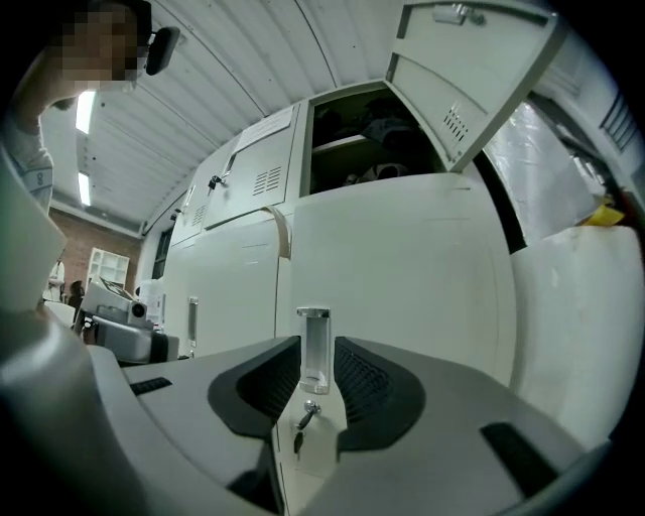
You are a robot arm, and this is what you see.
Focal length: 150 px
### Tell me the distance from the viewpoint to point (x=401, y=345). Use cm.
14.4cm

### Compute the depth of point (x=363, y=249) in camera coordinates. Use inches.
7.3in

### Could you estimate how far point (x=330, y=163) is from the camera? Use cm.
37.0cm

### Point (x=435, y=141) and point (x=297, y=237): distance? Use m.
0.282m

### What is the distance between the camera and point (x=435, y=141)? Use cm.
17.5cm

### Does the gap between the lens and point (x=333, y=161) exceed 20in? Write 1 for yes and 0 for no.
0

